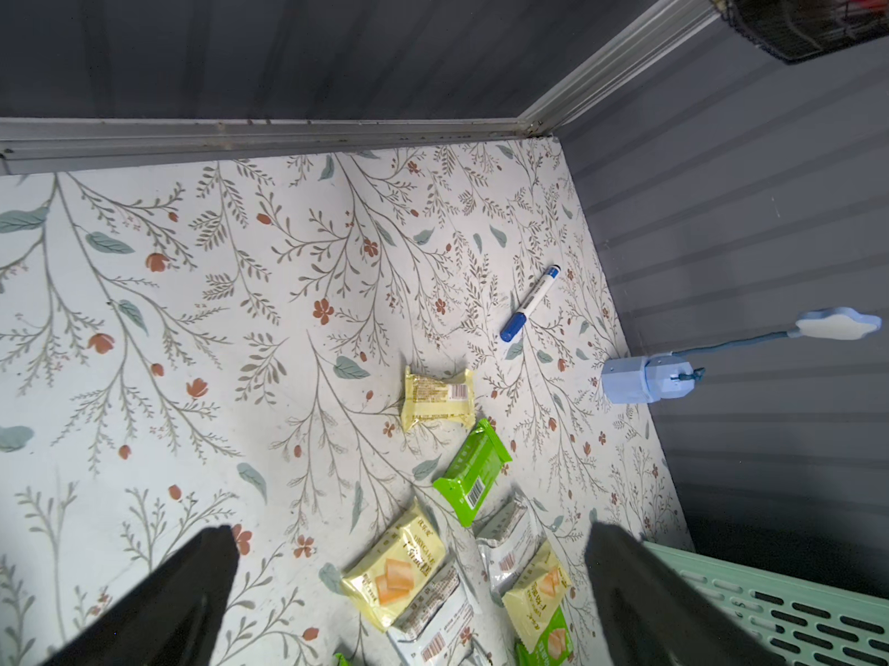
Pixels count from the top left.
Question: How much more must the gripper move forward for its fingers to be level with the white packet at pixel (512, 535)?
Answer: 173 mm

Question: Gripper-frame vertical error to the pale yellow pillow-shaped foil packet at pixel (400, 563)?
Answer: 194 mm down

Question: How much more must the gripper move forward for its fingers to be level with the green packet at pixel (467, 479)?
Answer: 187 mm

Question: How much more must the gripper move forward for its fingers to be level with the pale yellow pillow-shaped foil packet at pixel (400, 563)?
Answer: 122 mm

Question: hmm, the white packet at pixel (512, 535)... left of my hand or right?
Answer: Right

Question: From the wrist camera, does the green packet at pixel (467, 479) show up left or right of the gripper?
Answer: Right

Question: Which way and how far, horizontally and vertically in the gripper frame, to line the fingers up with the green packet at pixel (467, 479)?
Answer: 58 mm right, 181 mm down

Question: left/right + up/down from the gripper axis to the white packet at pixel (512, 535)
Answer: 102 mm right, 233 mm down

